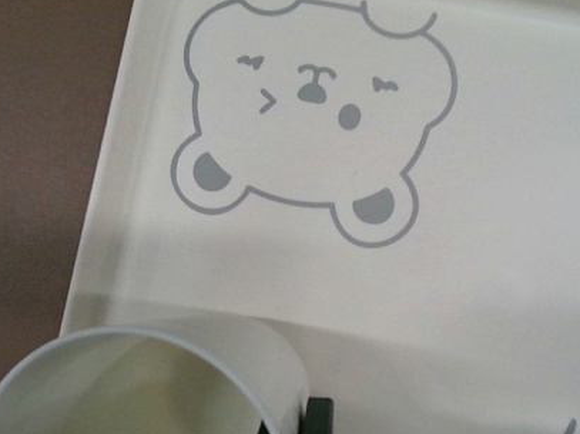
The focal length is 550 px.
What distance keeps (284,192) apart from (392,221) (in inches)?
1.63

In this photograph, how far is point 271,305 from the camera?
0.668 feet

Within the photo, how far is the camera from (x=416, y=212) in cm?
19.8

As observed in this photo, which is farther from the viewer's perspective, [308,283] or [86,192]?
[86,192]

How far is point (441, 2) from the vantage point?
20.3 centimetres

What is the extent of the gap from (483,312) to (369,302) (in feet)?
0.134

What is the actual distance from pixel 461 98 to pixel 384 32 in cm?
3.8

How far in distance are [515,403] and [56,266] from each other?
18.0cm

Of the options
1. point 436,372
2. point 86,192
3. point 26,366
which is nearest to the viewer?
point 26,366

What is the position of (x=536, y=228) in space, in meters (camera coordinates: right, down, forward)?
(0.088, 0.004, 0.191)

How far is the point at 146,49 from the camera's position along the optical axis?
8.47 inches

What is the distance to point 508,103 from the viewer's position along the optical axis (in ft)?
0.644

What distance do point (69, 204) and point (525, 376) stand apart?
184 millimetres

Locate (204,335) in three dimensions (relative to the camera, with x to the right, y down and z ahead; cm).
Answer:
(-2.2, 3.0, 14.2)

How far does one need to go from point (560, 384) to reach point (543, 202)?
0.213ft

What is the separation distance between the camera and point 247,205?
20.9 centimetres

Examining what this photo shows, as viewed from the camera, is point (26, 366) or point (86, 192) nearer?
point (26, 366)

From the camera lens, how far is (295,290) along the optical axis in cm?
20.3

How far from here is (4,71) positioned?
23.3 centimetres

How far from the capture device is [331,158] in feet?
0.672

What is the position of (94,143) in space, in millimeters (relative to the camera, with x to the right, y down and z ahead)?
(-76, -29, 224)

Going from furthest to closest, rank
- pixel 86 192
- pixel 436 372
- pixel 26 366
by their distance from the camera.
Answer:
pixel 86 192
pixel 436 372
pixel 26 366

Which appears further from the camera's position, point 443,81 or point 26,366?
point 443,81
